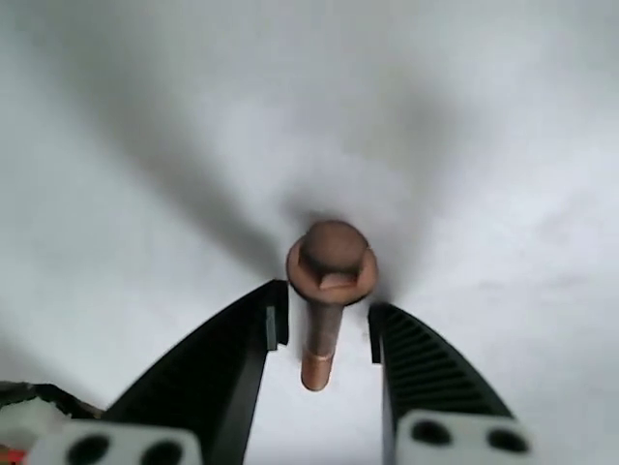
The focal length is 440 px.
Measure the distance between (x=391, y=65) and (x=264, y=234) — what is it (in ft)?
0.21

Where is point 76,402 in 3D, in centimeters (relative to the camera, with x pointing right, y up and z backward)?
(-12.4, -9.7, -24.4)

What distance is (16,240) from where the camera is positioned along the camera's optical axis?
6.25 inches

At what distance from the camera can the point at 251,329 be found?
0.11 metres

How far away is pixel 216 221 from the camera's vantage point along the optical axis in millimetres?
136

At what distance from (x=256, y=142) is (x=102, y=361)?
0.497 feet

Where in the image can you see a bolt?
(329, 264)

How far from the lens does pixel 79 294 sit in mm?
175

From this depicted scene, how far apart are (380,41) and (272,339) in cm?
7.9

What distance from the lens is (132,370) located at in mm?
207

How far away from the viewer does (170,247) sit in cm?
14.8

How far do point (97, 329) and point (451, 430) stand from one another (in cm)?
16.2

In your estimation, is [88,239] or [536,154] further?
[88,239]

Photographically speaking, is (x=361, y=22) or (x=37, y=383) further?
(x=37, y=383)

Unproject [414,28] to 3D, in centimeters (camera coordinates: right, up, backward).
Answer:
(2.3, 4.1, -9.0)

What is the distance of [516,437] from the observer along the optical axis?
74 mm

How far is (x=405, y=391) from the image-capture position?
0.09 metres
